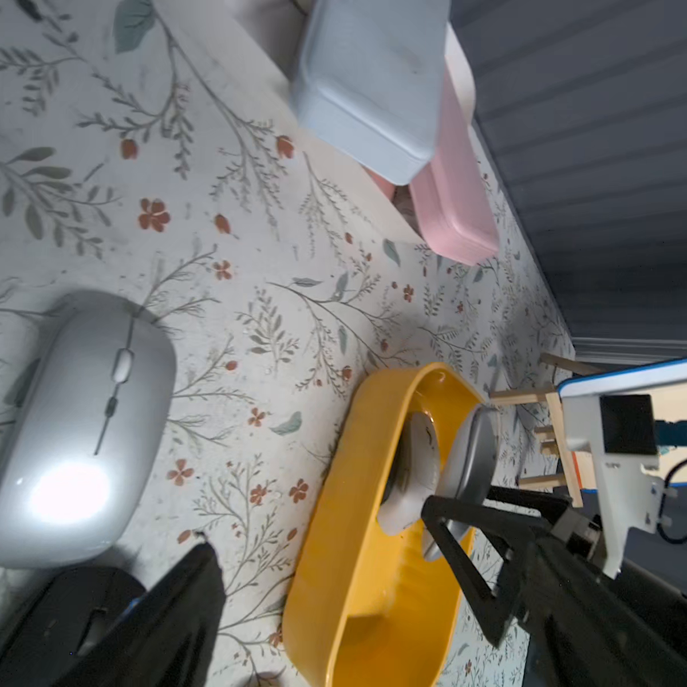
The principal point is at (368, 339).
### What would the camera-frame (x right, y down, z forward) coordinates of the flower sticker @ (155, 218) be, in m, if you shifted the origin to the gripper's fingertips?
(-0.115, -0.113, 0.111)

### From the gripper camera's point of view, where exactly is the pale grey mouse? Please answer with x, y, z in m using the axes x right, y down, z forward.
(-0.127, 0.051, 0.167)

